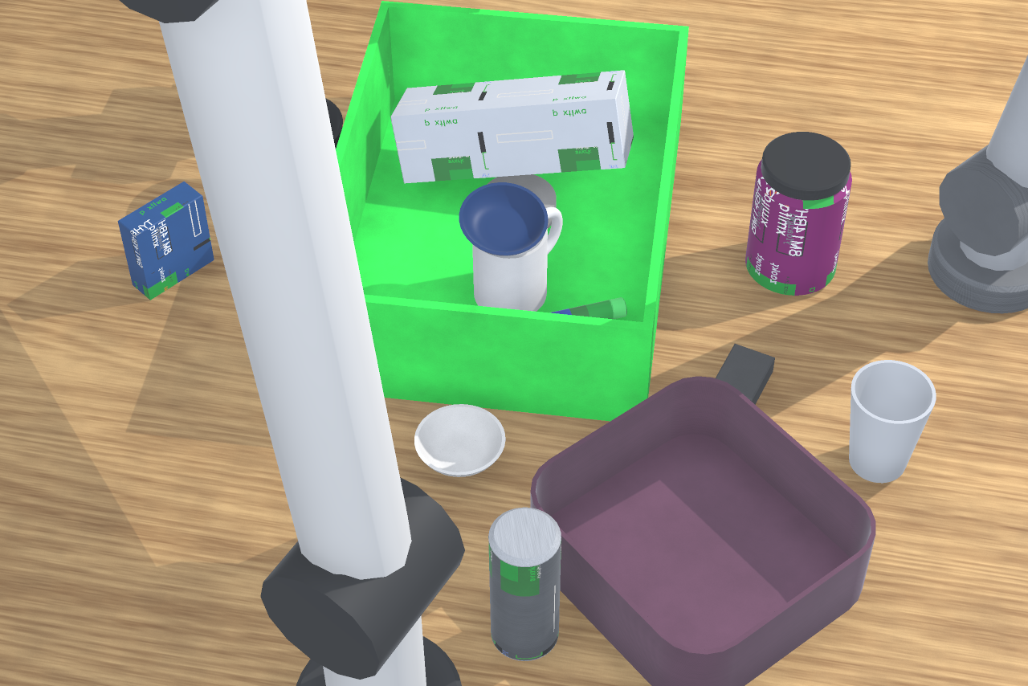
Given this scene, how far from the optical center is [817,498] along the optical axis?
1.45 m

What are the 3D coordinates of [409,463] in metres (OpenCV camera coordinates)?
(-0.089, 0.102, 1.525)

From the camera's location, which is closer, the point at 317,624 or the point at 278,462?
the point at 278,462

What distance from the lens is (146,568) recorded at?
1.45 metres

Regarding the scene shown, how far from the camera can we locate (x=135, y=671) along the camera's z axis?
138.9 centimetres

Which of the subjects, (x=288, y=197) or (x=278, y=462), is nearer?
(x=288, y=197)

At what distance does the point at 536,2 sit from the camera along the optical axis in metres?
1.95

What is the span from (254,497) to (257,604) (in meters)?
0.11

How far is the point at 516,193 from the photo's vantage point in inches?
63.25

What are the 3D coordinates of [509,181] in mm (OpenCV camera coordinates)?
(-4, -154, 1727)

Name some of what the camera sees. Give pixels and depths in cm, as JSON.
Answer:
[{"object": "box", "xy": [166, 240], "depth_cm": 162.5}]

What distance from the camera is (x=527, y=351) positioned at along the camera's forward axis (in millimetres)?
1503

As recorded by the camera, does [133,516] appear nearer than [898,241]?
Yes

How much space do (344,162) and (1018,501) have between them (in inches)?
25.72

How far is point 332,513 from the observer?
3.664 ft

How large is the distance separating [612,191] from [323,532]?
703 millimetres

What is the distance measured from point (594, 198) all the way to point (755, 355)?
258mm

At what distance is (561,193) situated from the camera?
1744 millimetres
